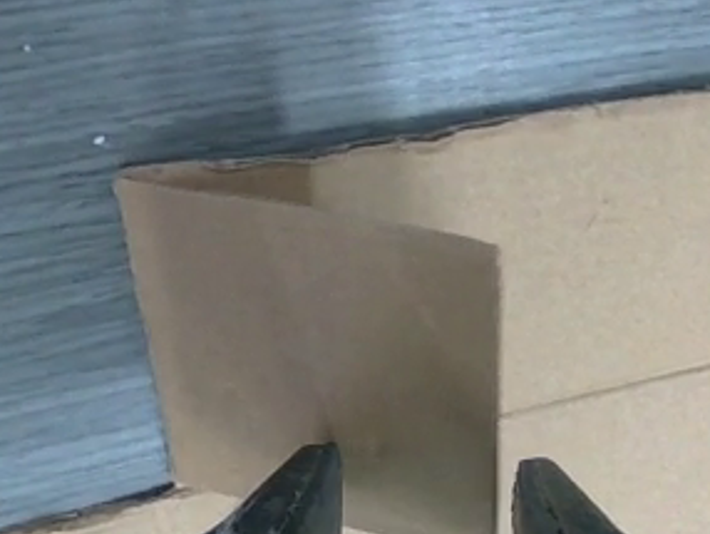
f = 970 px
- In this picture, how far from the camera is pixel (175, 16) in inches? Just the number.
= 5.5
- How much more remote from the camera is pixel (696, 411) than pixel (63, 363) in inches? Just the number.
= 1.7
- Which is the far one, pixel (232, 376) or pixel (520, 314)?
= pixel (520, 314)
